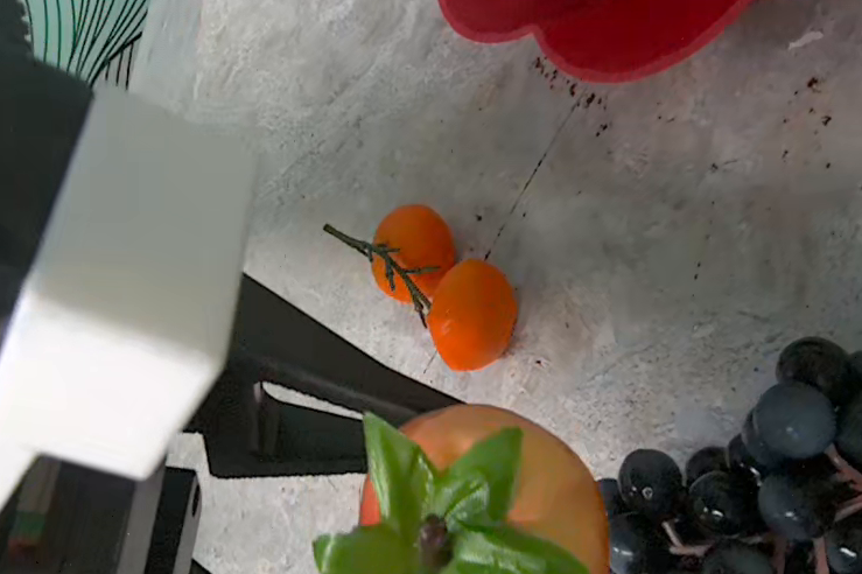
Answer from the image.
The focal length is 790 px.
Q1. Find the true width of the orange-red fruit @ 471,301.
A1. around 1.5 inches

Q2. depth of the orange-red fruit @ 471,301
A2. around 12.5 inches

